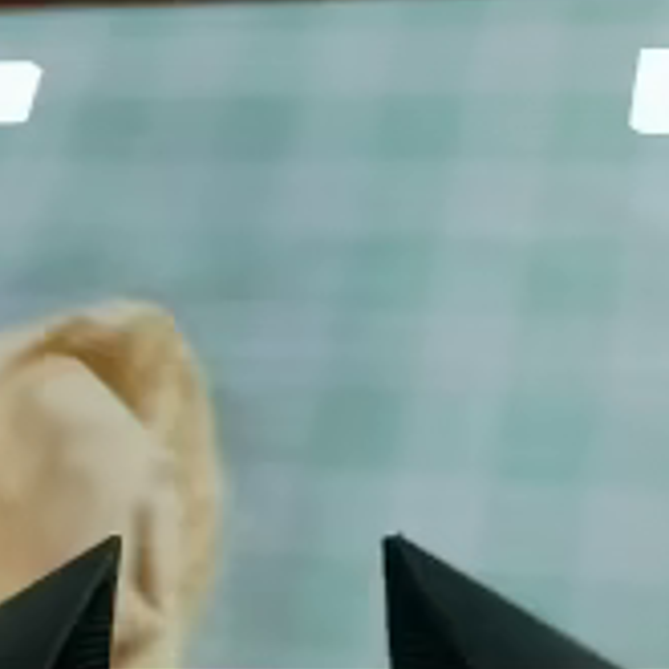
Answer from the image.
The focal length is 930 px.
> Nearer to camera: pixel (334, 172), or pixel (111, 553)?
Pixel (111, 553).
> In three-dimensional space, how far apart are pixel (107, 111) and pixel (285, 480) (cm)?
21.1 cm.
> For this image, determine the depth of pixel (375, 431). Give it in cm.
38.6 cm.
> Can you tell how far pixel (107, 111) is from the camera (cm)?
46.2 cm.
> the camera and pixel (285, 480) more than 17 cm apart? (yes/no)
Yes.
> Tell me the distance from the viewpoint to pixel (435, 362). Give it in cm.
39.2 cm.
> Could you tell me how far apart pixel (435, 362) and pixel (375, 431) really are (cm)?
3.9 cm.
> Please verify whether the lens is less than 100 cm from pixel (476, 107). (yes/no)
Yes.
